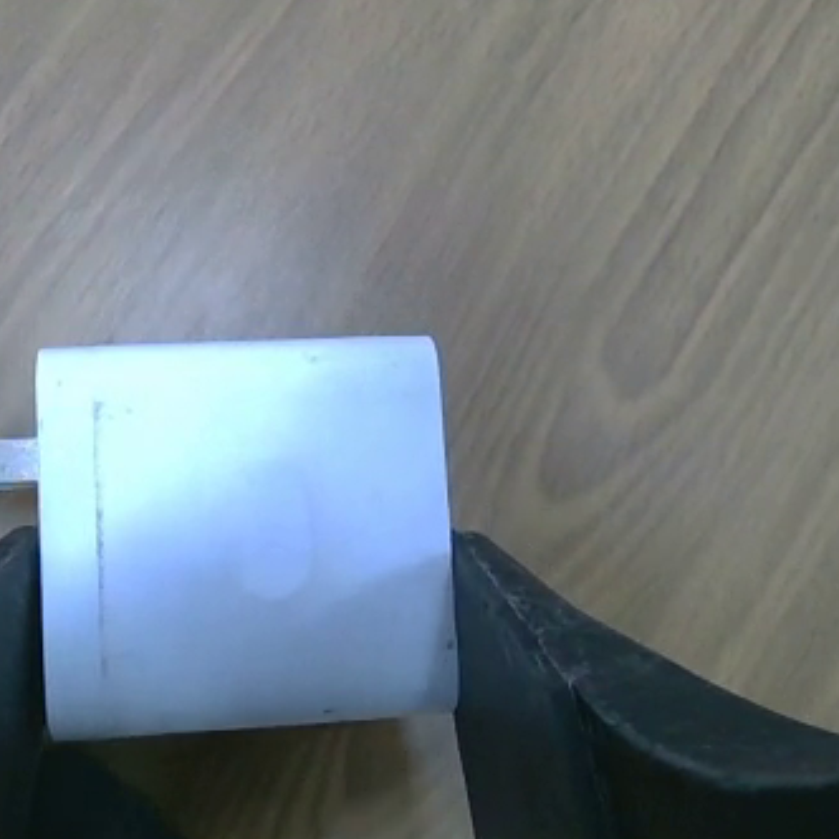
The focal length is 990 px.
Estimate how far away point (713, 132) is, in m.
0.18
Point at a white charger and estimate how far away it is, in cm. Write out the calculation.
Location: (248, 554)
Edge pixels: (41, 546), (449, 520)
Size in the image = sqrt((449 - 41)^2 + (546 - 520)^2) = 409 px
Actual size: about 5.3 cm
Depth = focal length * actual size / size in the image = 990 * 5.3 / 409 = 12.8 cm
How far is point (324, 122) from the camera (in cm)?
17.2
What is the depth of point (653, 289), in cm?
17.7
